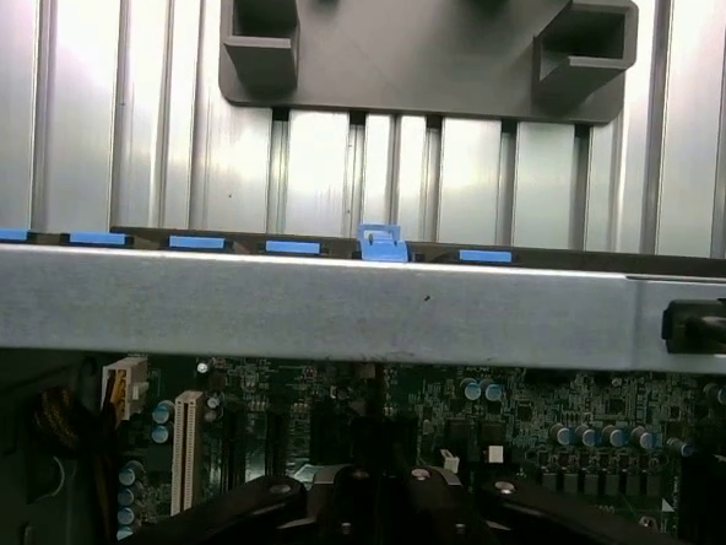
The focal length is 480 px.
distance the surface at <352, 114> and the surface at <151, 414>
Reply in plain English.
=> I'd say 179 mm.
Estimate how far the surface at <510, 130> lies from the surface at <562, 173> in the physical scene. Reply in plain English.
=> approx 35 mm
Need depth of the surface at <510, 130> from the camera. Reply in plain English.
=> 259 mm.
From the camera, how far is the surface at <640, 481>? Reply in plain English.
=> 236 mm from the camera.
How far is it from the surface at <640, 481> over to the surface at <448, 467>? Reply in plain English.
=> I get 103 mm.
